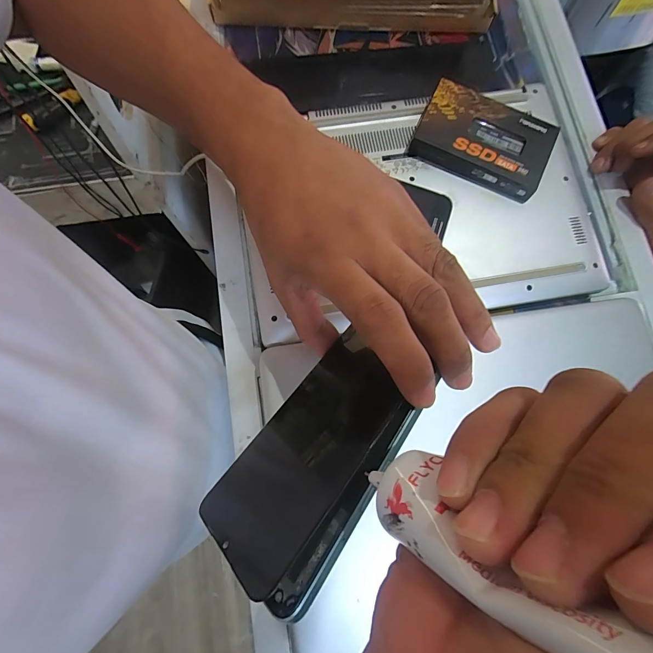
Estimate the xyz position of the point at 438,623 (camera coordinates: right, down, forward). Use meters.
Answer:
(0.029, 0.077, 0.088)

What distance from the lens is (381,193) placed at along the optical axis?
0.17m

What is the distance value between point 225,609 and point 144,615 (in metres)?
0.28

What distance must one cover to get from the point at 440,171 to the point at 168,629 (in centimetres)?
155.5

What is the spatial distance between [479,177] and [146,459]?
0.34m

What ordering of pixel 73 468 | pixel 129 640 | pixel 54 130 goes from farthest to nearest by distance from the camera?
pixel 129 640, pixel 54 130, pixel 73 468

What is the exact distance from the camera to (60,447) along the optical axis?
0.552 feet

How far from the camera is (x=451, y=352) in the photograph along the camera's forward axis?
154 millimetres

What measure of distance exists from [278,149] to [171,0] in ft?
0.43

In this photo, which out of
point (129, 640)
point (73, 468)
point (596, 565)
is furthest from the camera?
point (129, 640)

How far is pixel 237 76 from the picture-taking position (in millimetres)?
199

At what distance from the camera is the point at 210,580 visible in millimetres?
1159

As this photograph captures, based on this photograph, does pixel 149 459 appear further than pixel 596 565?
Yes

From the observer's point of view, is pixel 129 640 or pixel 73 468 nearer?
pixel 73 468

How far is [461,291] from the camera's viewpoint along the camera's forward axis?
0.550 ft

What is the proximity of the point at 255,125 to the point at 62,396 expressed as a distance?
0.17 m

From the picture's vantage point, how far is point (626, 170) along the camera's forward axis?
0.32 meters

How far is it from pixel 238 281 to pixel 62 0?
198mm

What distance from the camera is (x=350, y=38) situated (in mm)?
357

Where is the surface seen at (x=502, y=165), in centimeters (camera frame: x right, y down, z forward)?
(15.1, -13.8, 29.4)

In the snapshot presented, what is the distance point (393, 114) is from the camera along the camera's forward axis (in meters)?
0.32

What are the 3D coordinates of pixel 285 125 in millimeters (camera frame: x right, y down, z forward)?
(-22, -111, 190)

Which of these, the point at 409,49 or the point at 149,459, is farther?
the point at 409,49
